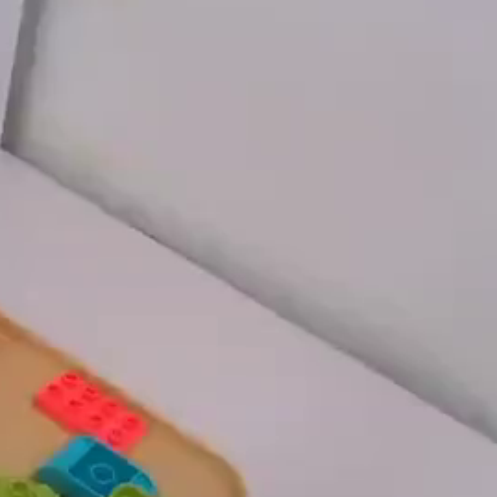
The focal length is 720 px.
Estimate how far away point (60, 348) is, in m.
0.476
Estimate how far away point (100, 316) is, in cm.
53.4
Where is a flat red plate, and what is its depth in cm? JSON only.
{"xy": [93, 412], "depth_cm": 43.7}
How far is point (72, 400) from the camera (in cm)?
43.7
